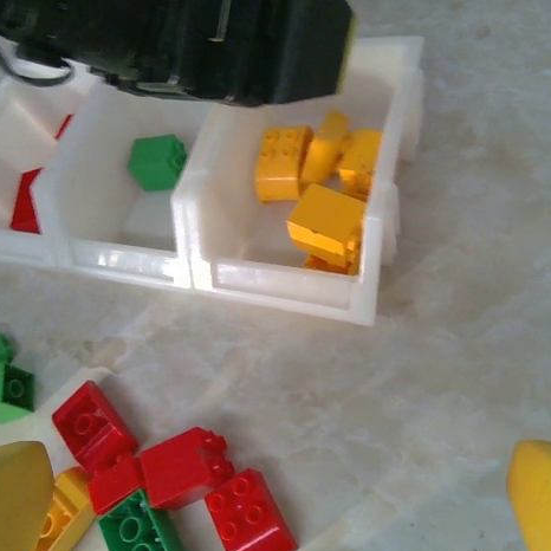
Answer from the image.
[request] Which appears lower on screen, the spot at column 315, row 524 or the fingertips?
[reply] the spot at column 315, row 524
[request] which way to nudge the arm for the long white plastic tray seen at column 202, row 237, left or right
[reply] left
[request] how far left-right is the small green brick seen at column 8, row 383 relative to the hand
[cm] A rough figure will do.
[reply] 19 cm to the left
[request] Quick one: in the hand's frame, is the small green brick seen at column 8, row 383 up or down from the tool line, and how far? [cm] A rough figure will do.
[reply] 13 cm down
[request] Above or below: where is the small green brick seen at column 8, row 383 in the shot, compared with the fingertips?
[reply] above
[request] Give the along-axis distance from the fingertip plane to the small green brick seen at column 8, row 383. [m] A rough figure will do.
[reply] approx. 0.20 m
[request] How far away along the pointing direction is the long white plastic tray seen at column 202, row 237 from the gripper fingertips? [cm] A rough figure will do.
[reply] approx. 21 cm
